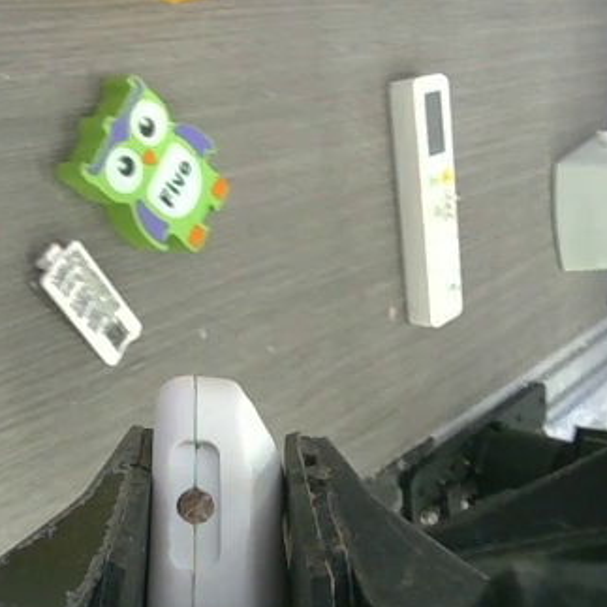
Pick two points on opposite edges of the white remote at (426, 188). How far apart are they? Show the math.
Physical size ≈ 15.0 cm
Endpoints: (418, 77), (436, 326)
Size in pixels = √((436 − 418)² + (326 − 77)²) = 250 px
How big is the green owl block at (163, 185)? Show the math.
Physical size ≈ 6.7 cm
Endpoints: (86, 119), (206, 221)
Size in pixels = √((206 − 86)² + (221 − 119)²) = 157 px
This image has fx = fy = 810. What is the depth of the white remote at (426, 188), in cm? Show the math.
Distance from the camera = focal length × physical size ÷ size in pixels = 810 × 15.0 ÷ 250 = 48.6 cm
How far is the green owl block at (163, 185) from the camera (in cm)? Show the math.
Distance from the camera = focal length × physical size ÷ size in pixels = 810 × 6.7 ÷ 157 = 34.6 cm
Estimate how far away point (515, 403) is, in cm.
62.4
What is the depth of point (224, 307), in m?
0.40
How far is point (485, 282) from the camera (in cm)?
58.6
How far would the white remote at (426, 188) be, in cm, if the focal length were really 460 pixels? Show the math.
Distance from the camera = focal length × physical size ÷ size in pixels = 460 × 15.0 ÷ 250 = 27.6 cm
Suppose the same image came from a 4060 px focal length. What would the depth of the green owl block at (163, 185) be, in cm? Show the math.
Distance from the camera = focal length × physical size ÷ size in pixels = 4060 × 6.7 ÷ 157 = 173.3 cm
